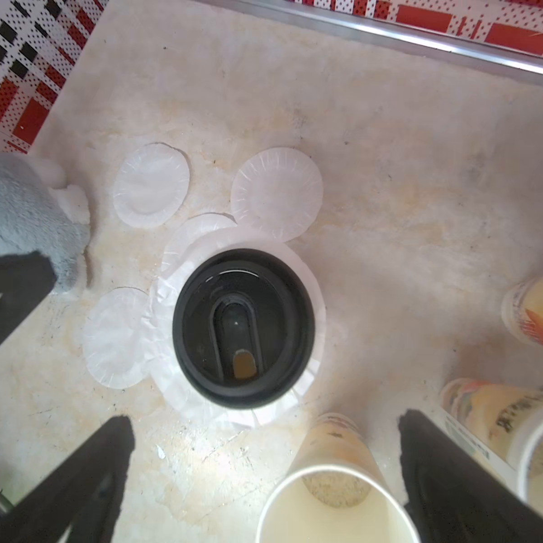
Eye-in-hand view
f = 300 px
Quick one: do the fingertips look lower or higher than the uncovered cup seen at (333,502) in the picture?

higher

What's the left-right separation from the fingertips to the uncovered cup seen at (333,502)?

right 6.2cm

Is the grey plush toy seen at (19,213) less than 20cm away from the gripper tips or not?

no

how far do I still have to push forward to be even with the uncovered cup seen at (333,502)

9.4cm

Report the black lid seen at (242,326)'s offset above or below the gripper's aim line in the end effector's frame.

down 2.0cm

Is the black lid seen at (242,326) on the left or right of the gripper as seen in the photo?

left

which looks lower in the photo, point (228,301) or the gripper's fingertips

the gripper's fingertips

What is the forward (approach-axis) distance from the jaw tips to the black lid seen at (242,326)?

8.1cm

